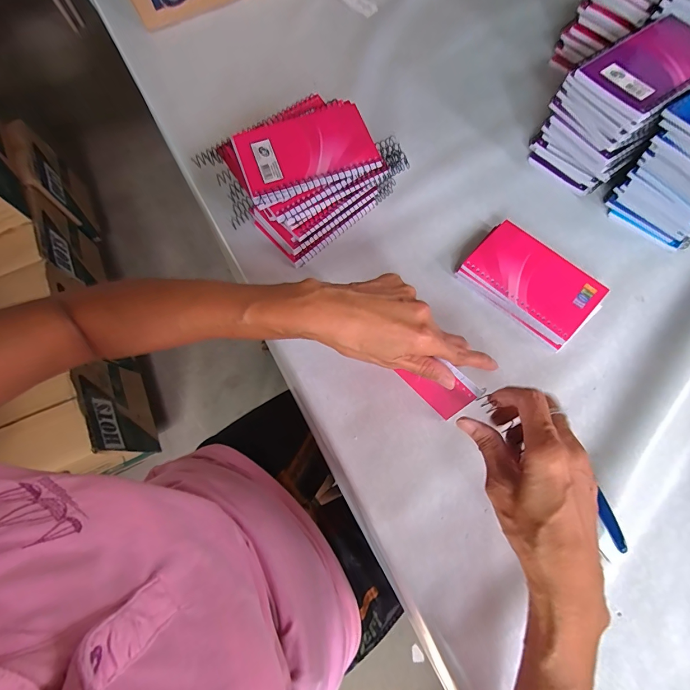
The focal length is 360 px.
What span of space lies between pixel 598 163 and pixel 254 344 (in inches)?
43.40

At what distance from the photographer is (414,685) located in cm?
96.8

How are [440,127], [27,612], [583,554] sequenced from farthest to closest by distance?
1. [440,127]
2. [583,554]
3. [27,612]

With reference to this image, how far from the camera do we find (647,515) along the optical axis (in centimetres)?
31.7

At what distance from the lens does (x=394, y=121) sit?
1.619ft

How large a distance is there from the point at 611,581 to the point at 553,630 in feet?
0.518

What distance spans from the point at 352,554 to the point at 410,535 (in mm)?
160

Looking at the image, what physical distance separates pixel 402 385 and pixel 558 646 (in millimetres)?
224

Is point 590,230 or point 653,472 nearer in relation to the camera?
point 653,472

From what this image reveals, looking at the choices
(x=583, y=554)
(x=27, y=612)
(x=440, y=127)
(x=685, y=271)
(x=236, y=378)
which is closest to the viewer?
(x=27, y=612)

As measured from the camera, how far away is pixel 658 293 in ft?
1.280

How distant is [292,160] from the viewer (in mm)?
350

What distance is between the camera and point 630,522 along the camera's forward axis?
0.314 m

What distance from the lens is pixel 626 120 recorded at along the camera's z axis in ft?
1.151

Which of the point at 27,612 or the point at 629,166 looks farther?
the point at 629,166

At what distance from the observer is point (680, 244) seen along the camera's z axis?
40.4cm

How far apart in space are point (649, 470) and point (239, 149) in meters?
0.493

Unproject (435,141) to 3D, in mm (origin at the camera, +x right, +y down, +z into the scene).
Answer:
(121, -271, 474)

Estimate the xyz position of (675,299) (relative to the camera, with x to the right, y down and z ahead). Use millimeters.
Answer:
(357, -49, 384)

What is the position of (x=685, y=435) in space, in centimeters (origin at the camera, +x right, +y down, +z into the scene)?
(32.2, 8.5, 33.7)

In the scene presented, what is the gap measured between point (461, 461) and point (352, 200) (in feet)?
1.021

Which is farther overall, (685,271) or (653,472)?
(685,271)

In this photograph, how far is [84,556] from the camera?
0.191m
